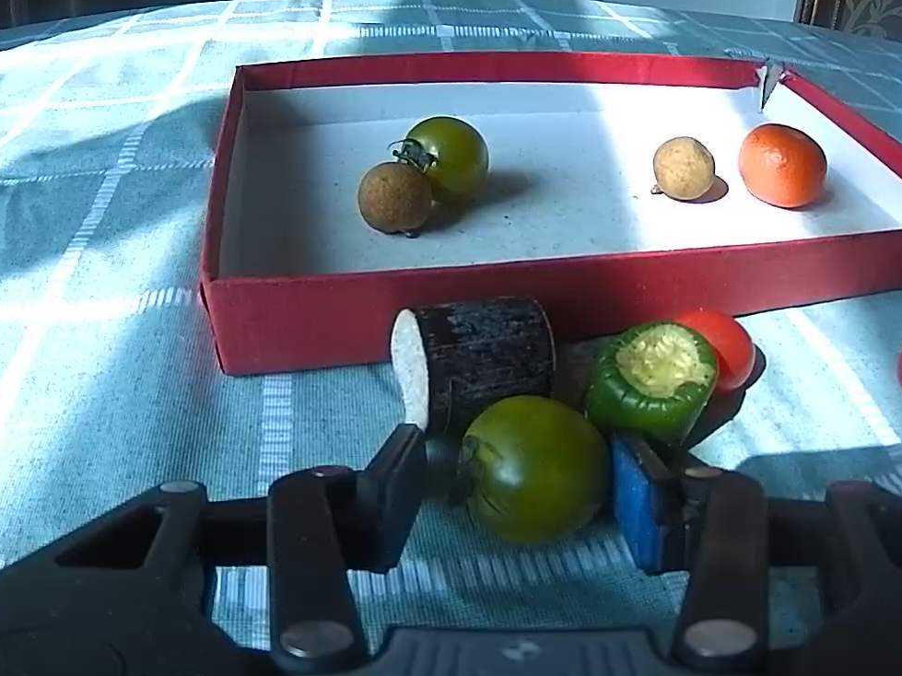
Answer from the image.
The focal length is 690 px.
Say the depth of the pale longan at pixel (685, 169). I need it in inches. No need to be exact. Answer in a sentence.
From where the picture was taken, the pale longan at pixel (685, 169) is about 11 in away.
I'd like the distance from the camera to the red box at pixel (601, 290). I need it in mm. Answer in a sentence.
The red box at pixel (601, 290) sits 202 mm from the camera.
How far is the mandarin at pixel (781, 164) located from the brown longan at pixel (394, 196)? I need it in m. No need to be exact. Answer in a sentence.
The straight-line distance between the mandarin at pixel (781, 164) and the brown longan at pixel (394, 196) is 0.17 m.
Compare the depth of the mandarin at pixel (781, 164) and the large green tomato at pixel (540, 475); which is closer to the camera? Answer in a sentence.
Between the mandarin at pixel (781, 164) and the large green tomato at pixel (540, 475), the one closer to the camera is the large green tomato.
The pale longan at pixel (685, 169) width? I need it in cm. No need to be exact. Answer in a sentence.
The true width of the pale longan at pixel (685, 169) is 3 cm.
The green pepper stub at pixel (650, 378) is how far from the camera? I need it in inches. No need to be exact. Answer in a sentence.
The depth of the green pepper stub at pixel (650, 378) is 7 in.
